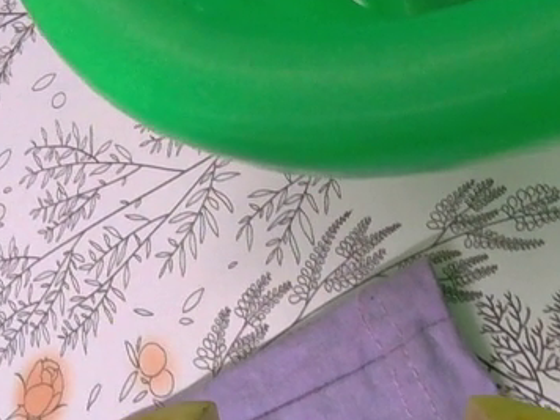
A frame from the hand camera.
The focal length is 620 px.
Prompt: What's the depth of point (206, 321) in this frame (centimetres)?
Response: Approximately 17.7 centimetres

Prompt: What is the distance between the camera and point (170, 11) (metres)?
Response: Approximately 0.072 metres

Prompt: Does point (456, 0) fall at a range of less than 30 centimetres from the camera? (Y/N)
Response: Y

